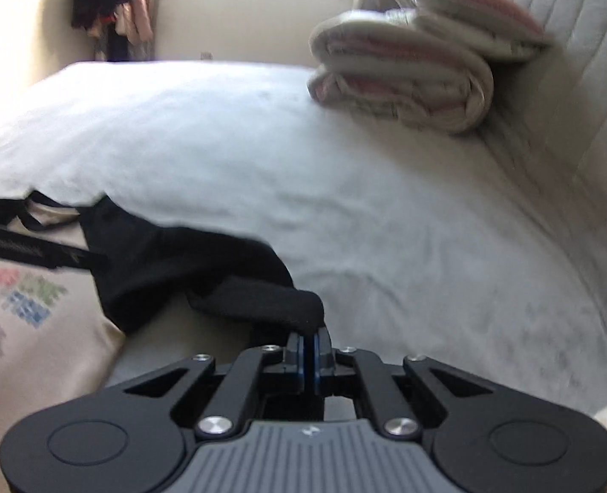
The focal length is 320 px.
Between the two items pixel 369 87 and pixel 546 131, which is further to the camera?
pixel 369 87

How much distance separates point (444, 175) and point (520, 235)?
0.605ft

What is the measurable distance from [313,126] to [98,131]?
19.24 inches

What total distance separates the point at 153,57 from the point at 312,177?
2.460 metres

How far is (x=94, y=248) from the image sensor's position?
0.873 feet

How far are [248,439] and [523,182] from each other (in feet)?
2.272

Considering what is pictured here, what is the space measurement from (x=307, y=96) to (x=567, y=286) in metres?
0.792

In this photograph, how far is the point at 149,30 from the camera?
1.783 meters

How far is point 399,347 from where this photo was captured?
0.263 meters

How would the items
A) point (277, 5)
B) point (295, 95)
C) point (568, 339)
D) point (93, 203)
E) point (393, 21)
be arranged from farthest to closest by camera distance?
point (277, 5), point (295, 95), point (393, 21), point (93, 203), point (568, 339)

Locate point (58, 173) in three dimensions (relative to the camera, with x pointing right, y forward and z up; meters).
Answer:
(-0.435, 0.428, 0.134)

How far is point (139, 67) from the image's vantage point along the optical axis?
1156mm

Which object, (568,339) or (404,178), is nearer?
(568,339)

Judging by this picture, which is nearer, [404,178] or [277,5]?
[404,178]

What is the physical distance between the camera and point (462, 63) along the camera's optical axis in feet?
2.117

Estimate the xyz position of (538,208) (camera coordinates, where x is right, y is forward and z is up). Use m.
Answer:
(0.430, 0.462, 0.074)

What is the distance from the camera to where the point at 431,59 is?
0.668m

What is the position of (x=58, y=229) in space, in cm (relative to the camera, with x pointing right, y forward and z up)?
(-31.5, 31.6, 2.4)

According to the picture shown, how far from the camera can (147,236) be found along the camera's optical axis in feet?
0.873

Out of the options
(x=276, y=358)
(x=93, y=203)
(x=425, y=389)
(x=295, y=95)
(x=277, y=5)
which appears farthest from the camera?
(x=277, y=5)

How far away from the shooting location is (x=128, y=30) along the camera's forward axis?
5.565 ft

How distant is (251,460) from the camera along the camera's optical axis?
4.5 centimetres

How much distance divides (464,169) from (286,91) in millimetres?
567
